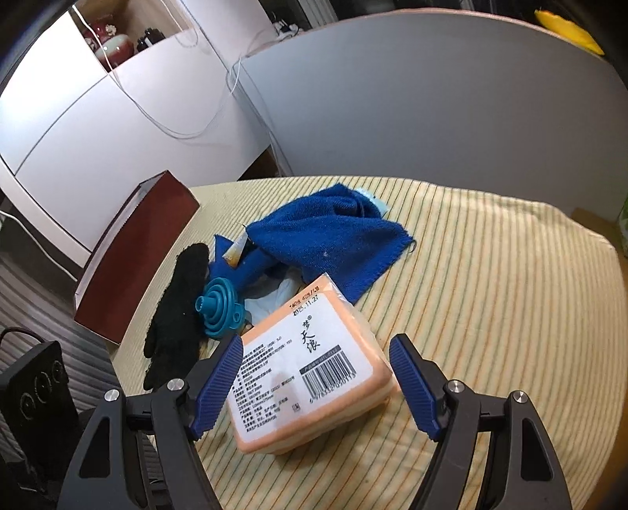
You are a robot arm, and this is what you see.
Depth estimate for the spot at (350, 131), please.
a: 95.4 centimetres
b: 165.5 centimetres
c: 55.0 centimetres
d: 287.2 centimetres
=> c: 55.0 centimetres
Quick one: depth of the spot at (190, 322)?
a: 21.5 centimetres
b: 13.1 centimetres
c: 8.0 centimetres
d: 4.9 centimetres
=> a: 21.5 centimetres
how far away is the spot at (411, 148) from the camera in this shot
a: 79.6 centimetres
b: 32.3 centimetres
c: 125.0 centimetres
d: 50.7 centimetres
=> d: 50.7 centimetres
